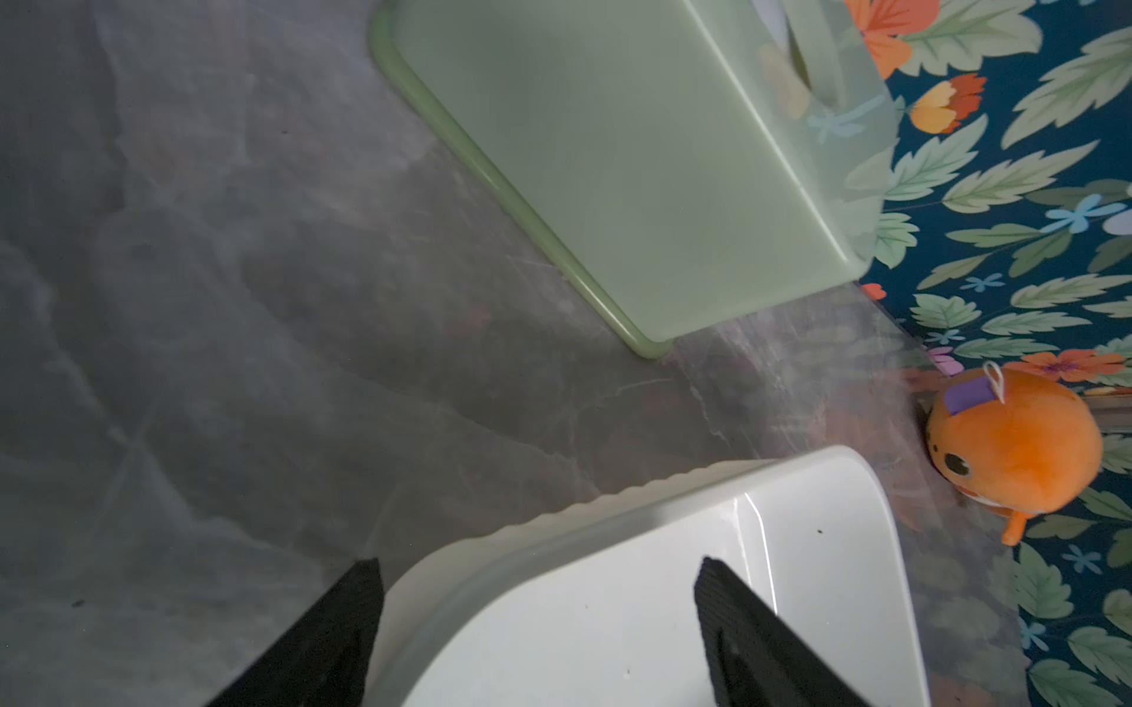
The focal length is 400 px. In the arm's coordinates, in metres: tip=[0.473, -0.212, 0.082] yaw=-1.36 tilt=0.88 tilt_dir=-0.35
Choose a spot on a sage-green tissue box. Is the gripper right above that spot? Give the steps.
Sage-green tissue box: at (678, 136)
Where the gripper would land: (458, 538)
Error right in the image ~ 0.035 m
Error up in the image ~ 0.118 m
Image right, in the arm's axes = (cos(yaw), sin(yaw)) = (cos(-1.36), sin(-1.36)) = (0.209, -0.978)
Image up, in the arm's axes = (-sin(yaw), cos(yaw)) = (0.978, 0.209)
Move = error right * image right + error up * image up = 0.035 * (0.209, -0.978) + 0.118 * (0.978, 0.209) = (0.123, -0.010) m
Goal = tip + move = (0.473, -0.212) + (0.123, -0.010) = (0.596, -0.222) m
Length of the move = sqrt(0.123**2 + (-0.010)**2) = 0.123 m
Lined up (within 0.02 m)? 0.123 >= 0.02, so no
